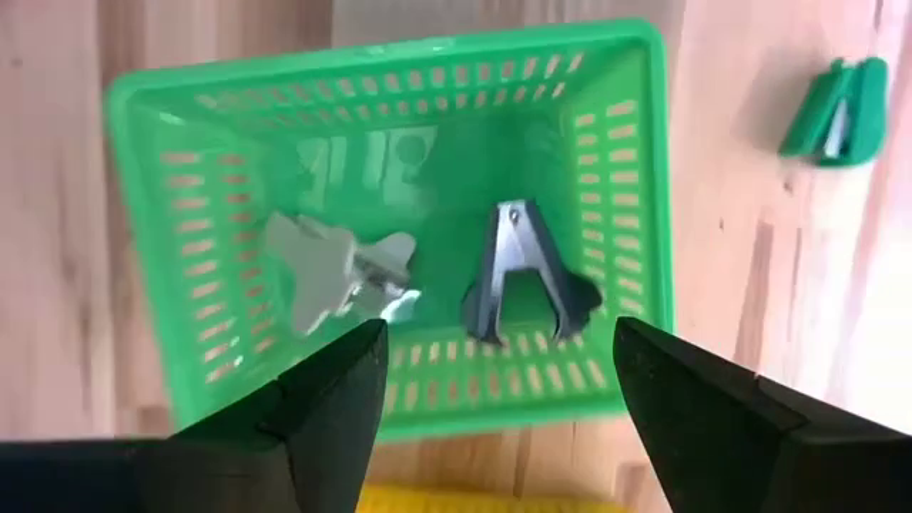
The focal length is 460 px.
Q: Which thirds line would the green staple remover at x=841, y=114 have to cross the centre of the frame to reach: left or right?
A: left
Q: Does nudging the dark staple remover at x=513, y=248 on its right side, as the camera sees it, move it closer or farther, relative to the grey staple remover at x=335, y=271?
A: closer
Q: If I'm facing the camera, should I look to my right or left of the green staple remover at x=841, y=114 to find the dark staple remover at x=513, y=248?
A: right
